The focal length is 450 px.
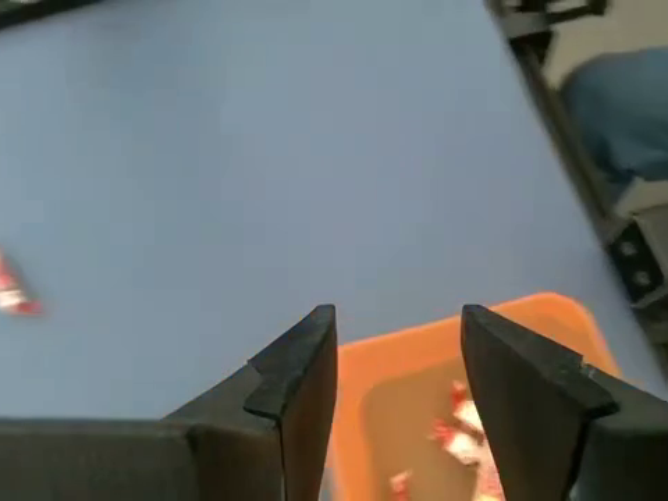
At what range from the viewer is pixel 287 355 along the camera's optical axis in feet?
0.25

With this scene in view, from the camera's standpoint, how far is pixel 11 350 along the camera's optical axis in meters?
0.32

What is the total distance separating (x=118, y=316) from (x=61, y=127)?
0.20 metres

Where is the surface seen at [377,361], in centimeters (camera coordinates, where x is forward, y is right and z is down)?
(22.6, 2.2, 5.6)

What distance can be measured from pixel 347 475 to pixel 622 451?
0.563 ft

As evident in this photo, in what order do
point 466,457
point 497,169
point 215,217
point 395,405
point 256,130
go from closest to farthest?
1. point 466,457
2. point 395,405
3. point 497,169
4. point 215,217
5. point 256,130

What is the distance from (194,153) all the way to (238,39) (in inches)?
4.96

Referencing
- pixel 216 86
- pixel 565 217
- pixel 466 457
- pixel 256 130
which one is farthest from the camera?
pixel 216 86

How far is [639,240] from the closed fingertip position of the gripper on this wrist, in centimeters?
18.3

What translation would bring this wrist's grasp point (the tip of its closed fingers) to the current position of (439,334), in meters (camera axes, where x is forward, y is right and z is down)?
(0.104, 0.034, 0.020)

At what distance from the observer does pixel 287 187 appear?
333mm

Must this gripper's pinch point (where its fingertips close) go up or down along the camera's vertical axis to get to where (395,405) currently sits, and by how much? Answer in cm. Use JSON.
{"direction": "down", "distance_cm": 6.8}

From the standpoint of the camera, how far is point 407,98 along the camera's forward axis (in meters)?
0.35

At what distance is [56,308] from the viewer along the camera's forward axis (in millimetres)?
330

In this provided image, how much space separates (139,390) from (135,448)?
286mm

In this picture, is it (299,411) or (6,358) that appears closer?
(299,411)

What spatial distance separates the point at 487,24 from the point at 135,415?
0.39m

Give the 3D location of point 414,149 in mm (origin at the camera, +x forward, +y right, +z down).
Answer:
(325, 58, -73)

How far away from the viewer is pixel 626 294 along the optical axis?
0.24 meters

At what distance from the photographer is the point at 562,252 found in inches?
10.68

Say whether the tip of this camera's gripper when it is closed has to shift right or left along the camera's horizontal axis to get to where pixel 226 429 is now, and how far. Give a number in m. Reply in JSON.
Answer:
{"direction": "left", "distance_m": 0.026}

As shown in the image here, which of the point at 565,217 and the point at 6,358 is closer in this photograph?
the point at 565,217

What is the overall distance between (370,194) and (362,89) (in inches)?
3.86

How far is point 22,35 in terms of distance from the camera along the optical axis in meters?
0.48

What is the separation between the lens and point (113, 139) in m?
0.39

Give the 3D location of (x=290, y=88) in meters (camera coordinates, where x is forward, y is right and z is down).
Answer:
(0.375, -0.036, -0.134)

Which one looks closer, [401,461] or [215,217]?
[401,461]
